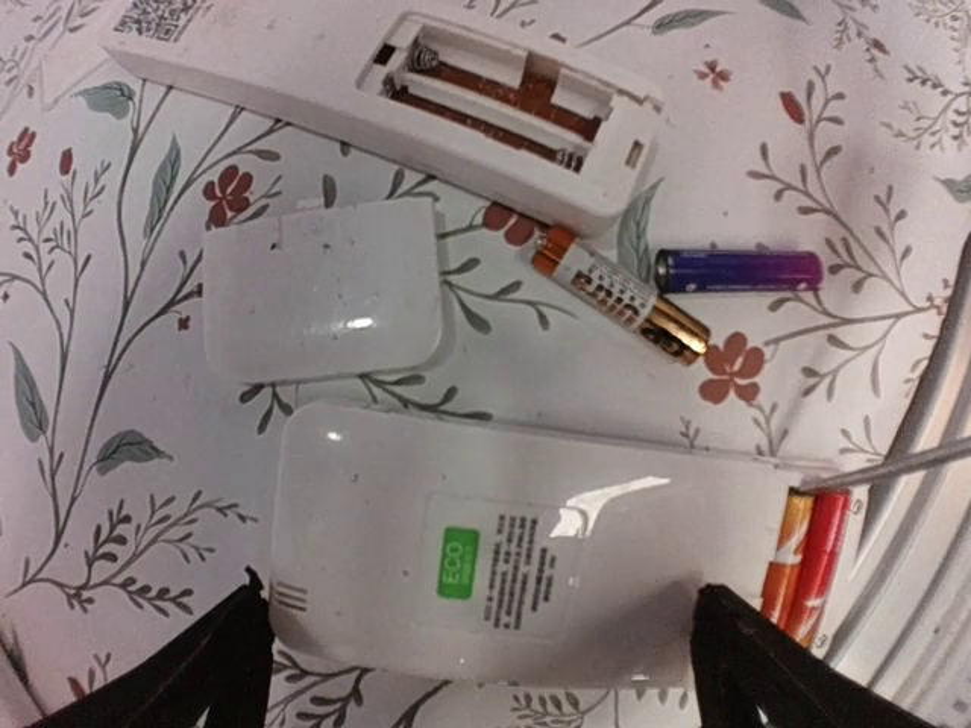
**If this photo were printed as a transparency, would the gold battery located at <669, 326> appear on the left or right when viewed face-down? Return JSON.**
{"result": "left"}

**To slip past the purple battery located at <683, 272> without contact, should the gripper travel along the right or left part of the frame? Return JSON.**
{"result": "left"}

